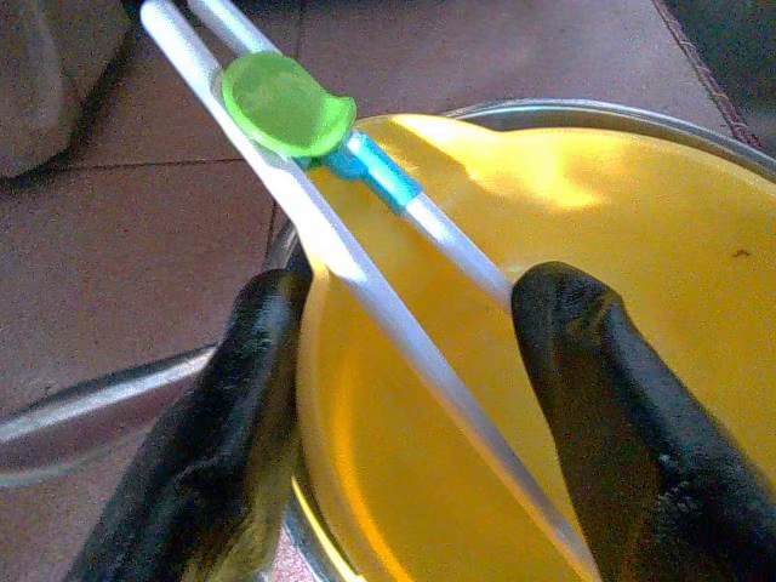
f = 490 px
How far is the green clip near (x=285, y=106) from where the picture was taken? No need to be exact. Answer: About 11 cm
